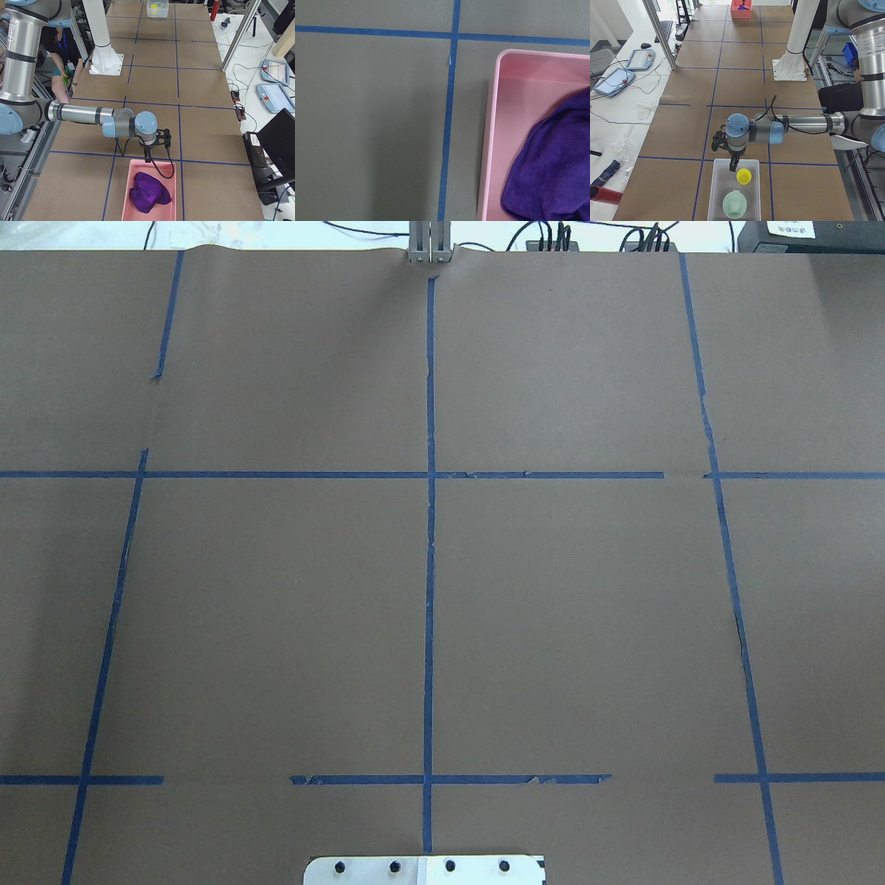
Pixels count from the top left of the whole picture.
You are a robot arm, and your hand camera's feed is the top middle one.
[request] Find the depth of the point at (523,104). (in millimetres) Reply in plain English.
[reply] 316 millimetres.
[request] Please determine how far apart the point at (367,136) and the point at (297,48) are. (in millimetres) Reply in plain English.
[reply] Somewhere around 182 millimetres.
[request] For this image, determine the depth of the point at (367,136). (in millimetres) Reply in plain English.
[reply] I'd estimate 334 millimetres.
